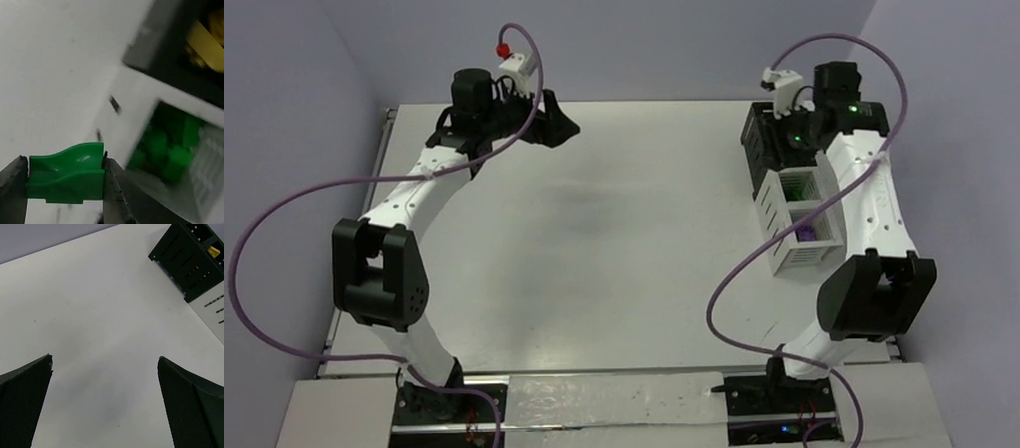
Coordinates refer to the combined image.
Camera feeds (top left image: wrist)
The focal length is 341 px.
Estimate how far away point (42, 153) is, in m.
0.378
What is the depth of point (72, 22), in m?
0.349
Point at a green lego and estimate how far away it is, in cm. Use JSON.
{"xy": [68, 172], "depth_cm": 14.3}
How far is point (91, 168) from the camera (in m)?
0.141
